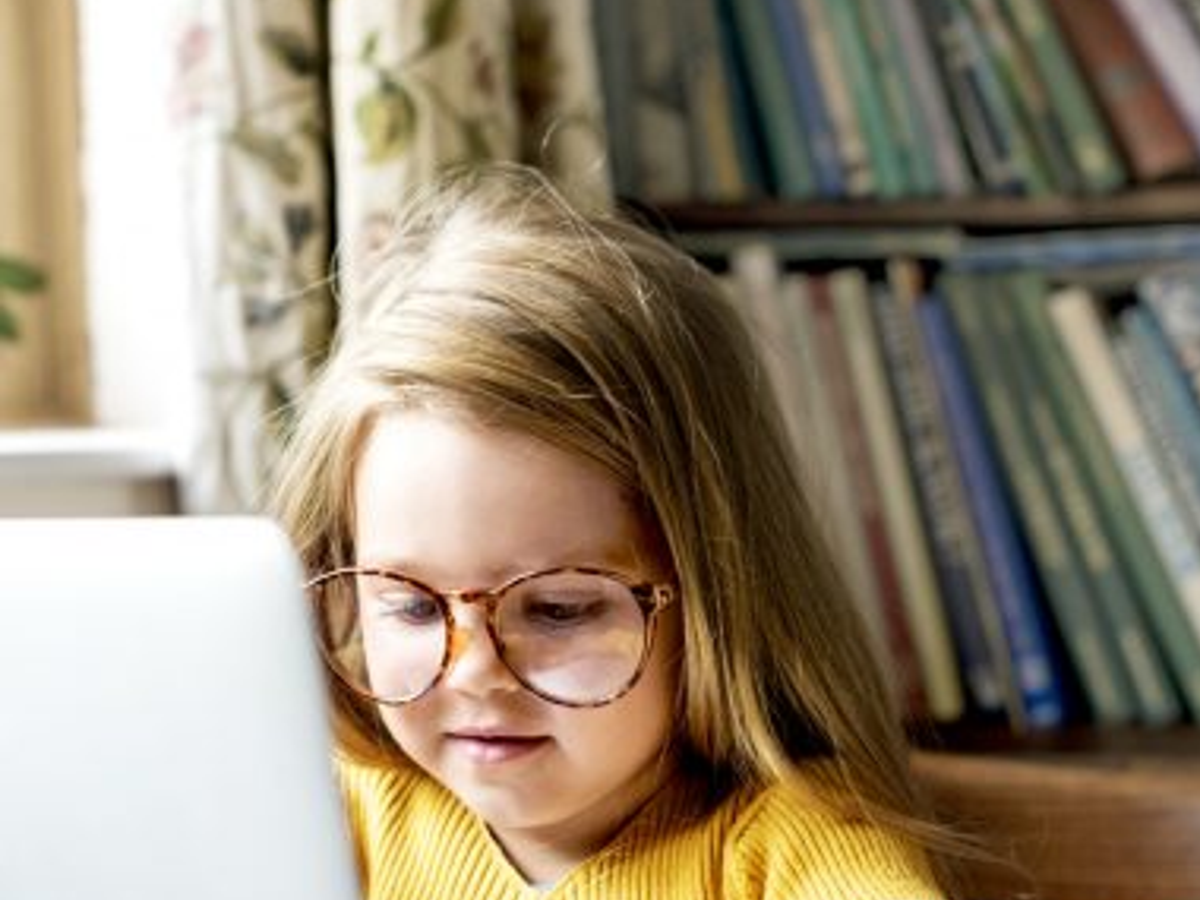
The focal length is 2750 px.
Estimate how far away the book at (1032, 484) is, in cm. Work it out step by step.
Endpoints: (947, 279), (1122, 725)
True size ≈ 35.6 cm
Size in pixels = √((1122 − 947)² + (725 − 279)²) = 479 px
Distance from the camera = focal length × true size ÷ size in pixels = 2750 × 35.6 ÷ 479 = 204.4 cm
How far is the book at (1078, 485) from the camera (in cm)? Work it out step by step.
Endpoints: (989, 282), (1169, 722)
True size ≈ 35.1 cm
Size in pixels = √((1169 − 989)² + (722 − 282)²) = 475 px
Distance from the camera = focal length × true size ÷ size in pixels = 2750 × 35.1 ÷ 475 = 203.2 cm
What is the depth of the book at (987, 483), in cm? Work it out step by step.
Endpoints: (936, 294), (1050, 728)
True size ≈ 33.3 cm
Size in pixels = √((1050 − 936)² + (728 − 294)²) = 449 px
Distance from the camera = focal length × true size ÷ size in pixels = 2750 × 33.3 ÷ 449 = 204.0 cm
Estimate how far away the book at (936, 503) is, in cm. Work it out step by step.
Endpoints: (886, 284), (997, 710)
True size ≈ 32.8 cm
Size in pixels = √((997 − 886)² + (710 − 284)²) = 440 px
Distance from the camera = focal length × true size ÷ size in pixels = 2750 × 32.8 ÷ 440 = 205.0 cm
